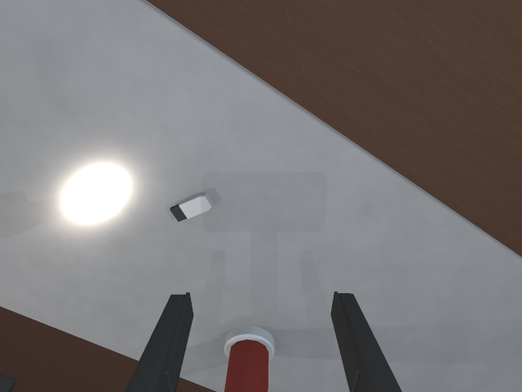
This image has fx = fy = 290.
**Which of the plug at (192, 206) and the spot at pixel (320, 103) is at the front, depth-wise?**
The plug at (192, 206).

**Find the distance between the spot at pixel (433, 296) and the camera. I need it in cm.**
47.1cm.

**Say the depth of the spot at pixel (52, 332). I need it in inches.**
74.0in.

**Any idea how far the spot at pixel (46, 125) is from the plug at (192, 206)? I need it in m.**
0.203m.

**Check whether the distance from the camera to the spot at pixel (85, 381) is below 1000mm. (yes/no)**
No.

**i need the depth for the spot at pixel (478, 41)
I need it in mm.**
1042mm.

